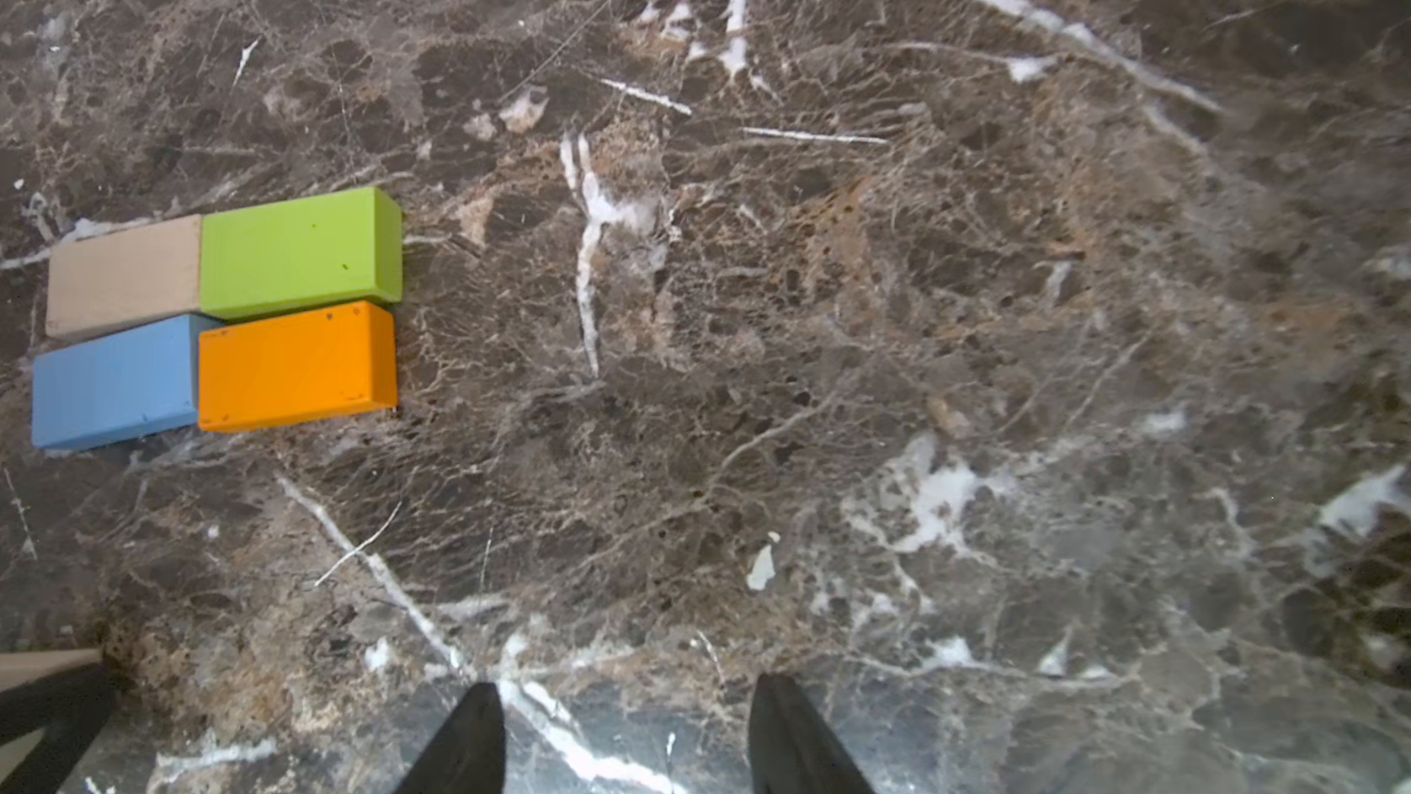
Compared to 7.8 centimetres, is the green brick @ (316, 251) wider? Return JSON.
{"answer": false}
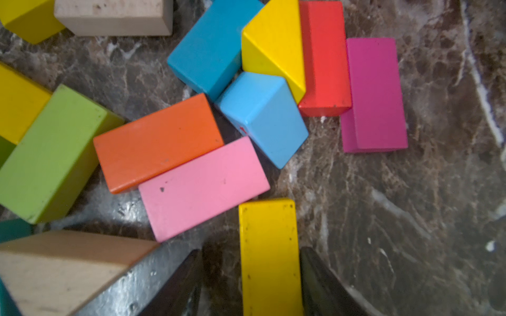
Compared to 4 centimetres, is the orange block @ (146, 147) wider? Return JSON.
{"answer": false}
